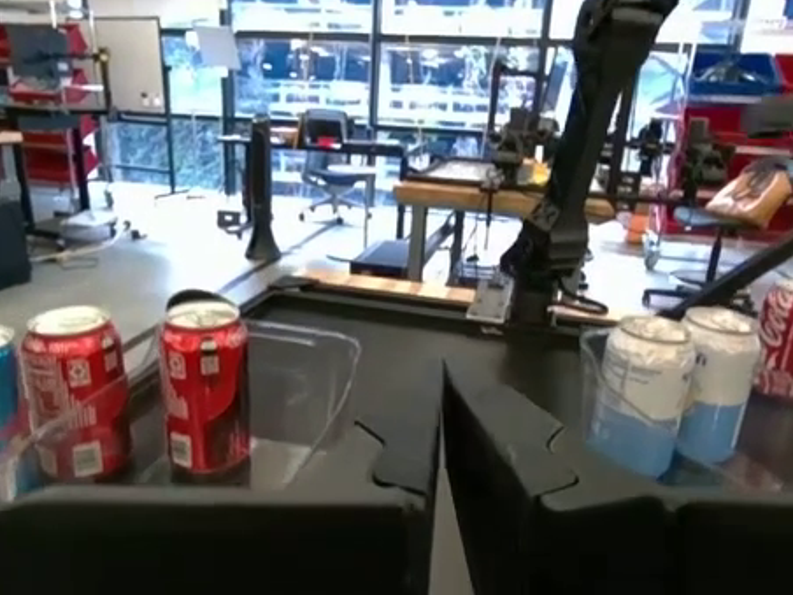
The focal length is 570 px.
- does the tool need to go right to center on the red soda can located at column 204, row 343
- No.
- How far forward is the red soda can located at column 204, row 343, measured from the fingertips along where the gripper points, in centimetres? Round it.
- Looks like 27 centimetres.
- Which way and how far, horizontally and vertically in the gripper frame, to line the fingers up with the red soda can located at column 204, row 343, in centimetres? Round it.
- The gripper should go 14 centimetres left and 12 centimetres down.
